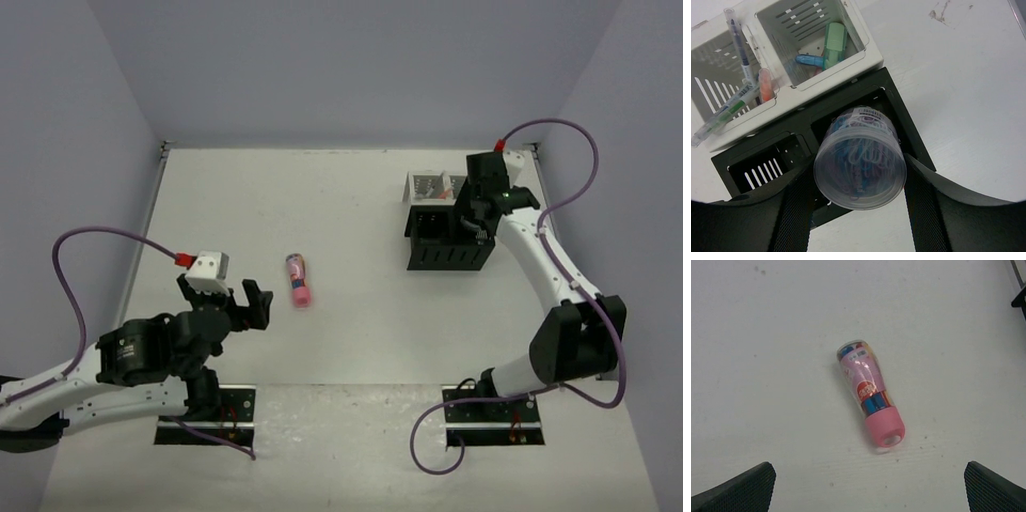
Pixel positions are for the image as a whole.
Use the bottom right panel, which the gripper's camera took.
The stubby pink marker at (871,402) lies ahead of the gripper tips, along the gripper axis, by 198 mm.
